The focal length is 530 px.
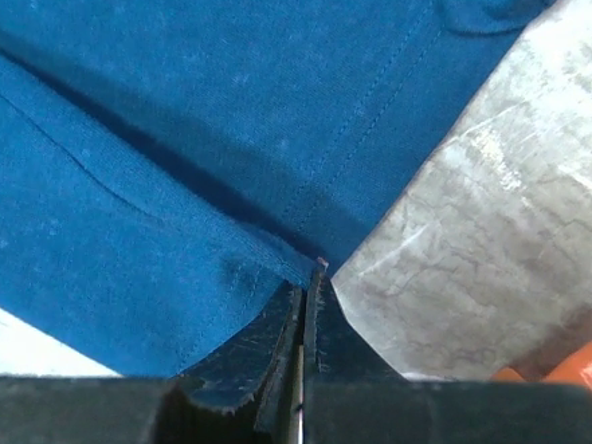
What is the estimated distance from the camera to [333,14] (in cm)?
13.8

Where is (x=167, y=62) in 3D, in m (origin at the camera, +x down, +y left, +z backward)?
(-0.043, 0.035, -0.145)

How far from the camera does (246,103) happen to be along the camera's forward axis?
0.15m

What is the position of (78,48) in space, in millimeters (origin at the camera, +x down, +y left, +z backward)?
(-46, 58, -144)

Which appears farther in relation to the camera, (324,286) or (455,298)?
(455,298)

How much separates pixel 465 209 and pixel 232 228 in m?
0.07

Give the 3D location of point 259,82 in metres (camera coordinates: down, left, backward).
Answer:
(-0.038, 0.010, -0.146)

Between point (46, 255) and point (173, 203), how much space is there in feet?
0.17

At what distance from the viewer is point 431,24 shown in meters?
0.14

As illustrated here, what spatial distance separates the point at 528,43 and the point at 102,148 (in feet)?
0.40

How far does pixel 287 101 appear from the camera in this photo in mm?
147

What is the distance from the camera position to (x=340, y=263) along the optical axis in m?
0.17

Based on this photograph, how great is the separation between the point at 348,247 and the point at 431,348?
49mm

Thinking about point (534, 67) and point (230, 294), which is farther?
point (230, 294)

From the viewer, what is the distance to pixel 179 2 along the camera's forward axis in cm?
13.9

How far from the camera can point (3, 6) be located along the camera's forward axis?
0.463ft

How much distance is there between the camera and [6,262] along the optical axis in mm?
169

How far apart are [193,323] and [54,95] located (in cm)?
7.9

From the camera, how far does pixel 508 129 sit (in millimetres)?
151

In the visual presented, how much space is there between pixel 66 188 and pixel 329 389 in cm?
14.1
